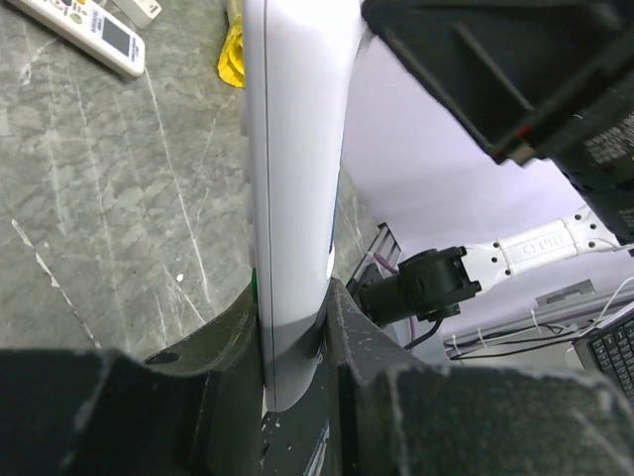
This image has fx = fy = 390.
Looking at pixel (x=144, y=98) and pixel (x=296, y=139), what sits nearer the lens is pixel (x=296, y=139).
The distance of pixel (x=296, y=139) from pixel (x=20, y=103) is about 269 millimetres.
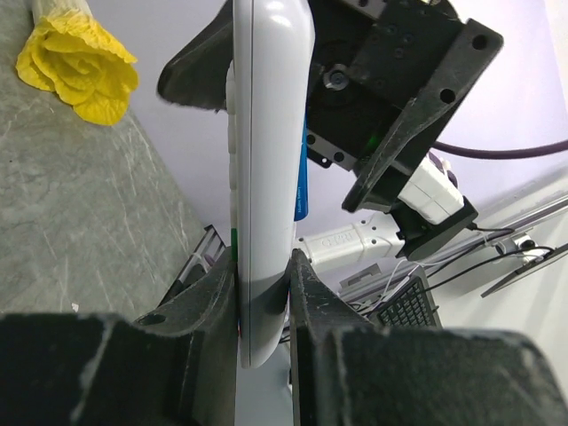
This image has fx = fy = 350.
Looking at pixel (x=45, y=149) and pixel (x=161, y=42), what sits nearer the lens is pixel (x=45, y=149).
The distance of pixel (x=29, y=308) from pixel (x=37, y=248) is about 60 millimetres.
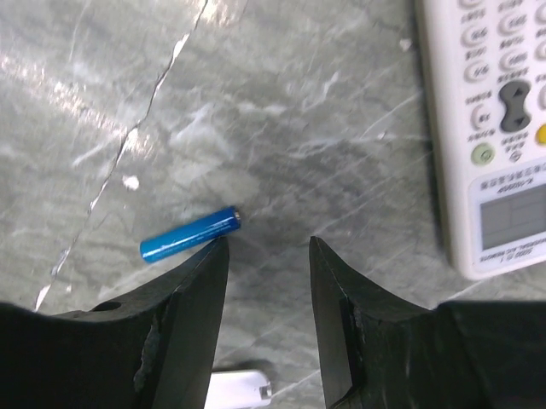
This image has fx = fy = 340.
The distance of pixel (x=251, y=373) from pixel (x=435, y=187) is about 130 millimetres.
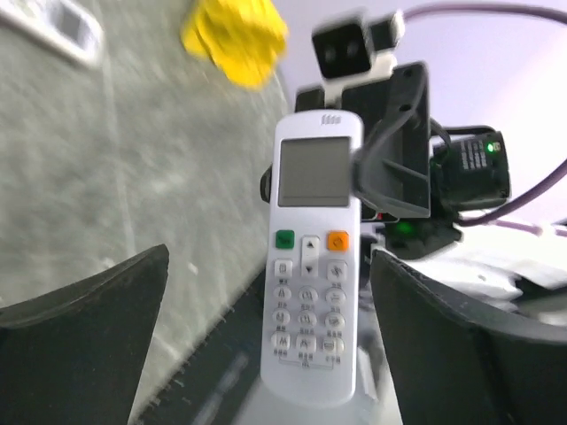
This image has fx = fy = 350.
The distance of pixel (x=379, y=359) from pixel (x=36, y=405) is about 893 millimetres.
